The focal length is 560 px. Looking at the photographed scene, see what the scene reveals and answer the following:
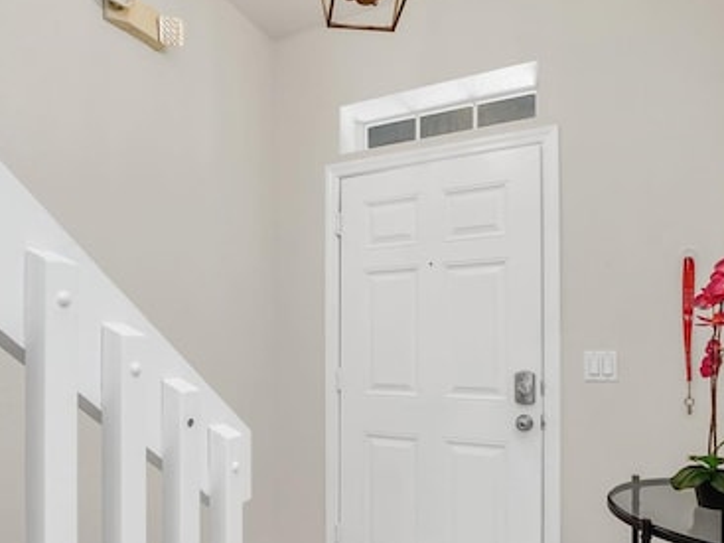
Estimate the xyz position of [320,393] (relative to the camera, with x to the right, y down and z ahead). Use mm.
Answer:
(-211, 618, 2755)

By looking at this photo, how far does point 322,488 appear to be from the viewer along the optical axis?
8.79 feet

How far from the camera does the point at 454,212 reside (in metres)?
2.56

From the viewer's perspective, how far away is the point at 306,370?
2.80 meters

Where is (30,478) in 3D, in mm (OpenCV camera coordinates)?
(-370, 231, 586)

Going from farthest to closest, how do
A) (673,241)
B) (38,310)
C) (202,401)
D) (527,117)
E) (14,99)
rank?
(527,117) → (673,241) → (14,99) → (202,401) → (38,310)

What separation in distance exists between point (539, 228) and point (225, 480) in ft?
6.10

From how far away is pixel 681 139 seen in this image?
2.23 meters

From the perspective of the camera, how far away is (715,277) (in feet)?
5.01

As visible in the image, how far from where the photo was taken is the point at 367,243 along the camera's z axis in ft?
8.95

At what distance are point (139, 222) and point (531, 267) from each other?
159 cm

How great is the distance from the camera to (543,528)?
223 cm

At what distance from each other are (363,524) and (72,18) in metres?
2.36

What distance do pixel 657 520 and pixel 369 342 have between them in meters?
1.44

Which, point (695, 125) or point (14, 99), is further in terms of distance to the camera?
point (695, 125)

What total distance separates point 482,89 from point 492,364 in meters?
1.24

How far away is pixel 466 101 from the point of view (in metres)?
2.71

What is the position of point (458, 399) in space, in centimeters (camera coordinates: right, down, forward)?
(42, 57, 245)

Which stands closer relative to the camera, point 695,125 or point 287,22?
point 695,125

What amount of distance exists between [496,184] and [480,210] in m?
0.12

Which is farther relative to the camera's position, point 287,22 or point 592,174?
point 287,22

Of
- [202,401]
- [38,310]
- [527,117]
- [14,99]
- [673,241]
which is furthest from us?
[527,117]

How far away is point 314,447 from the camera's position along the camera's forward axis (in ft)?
8.96
